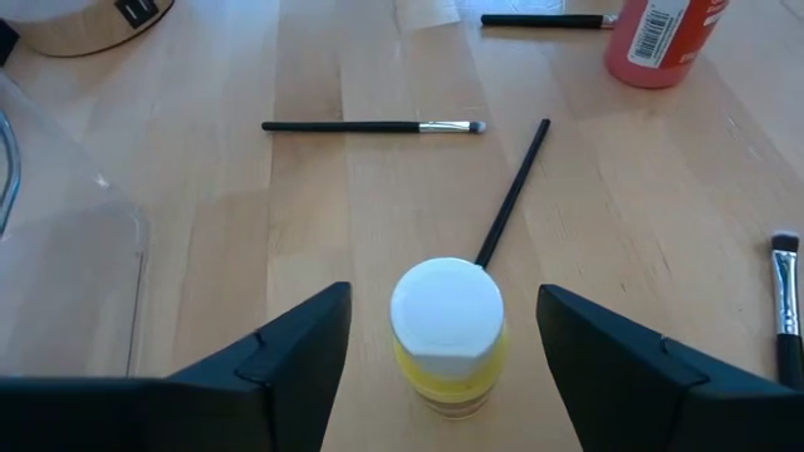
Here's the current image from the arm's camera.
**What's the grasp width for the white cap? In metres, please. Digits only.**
0.026

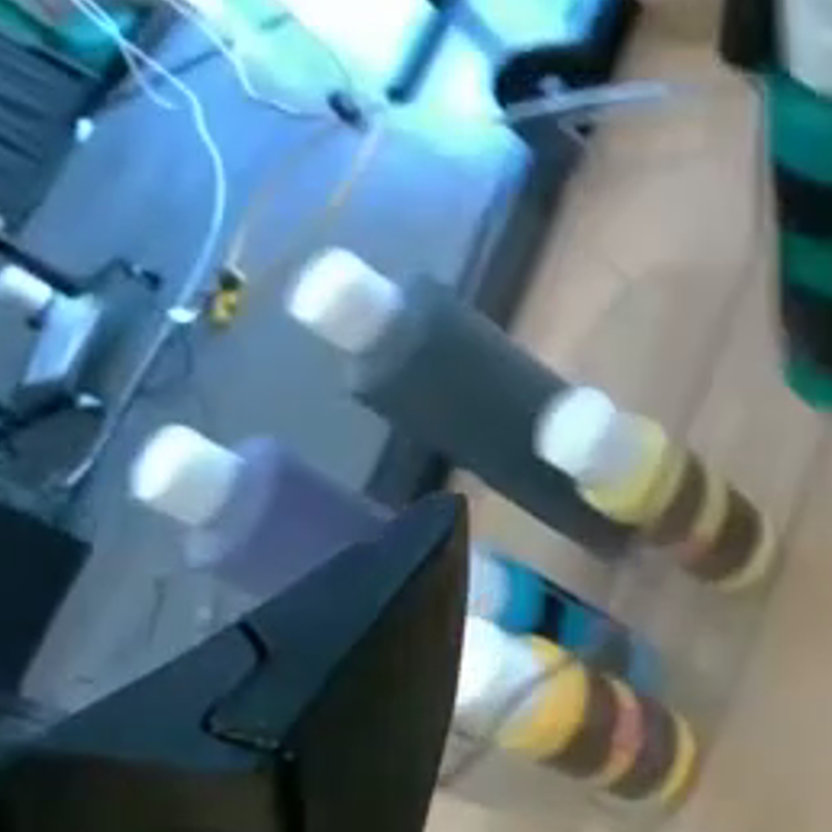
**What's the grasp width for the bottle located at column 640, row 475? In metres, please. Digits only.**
0.030

